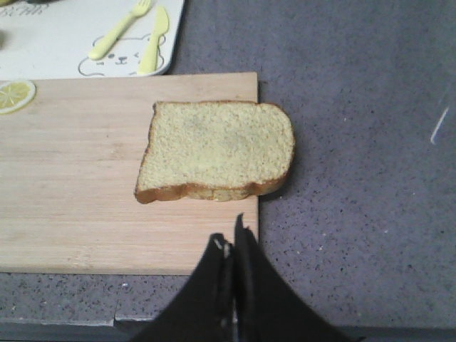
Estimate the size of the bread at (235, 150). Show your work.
Physical size ≈ 13.8 cm
Edges: (145, 152), (293, 150)
Size in pixels = √((293 - 145)² + (152 - 150)²) = 148 px
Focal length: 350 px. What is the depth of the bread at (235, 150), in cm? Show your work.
Depth = focal length · physical size / size in pixels = 350 · 13.8 / 148 = 32.6 cm
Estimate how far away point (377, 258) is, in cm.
28.5
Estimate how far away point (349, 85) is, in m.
0.408
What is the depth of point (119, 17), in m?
0.536
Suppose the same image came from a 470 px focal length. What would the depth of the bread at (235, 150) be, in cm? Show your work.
Depth = focal length · physical size / size in pixels = 470 · 13.8 / 148 = 43.8 cm
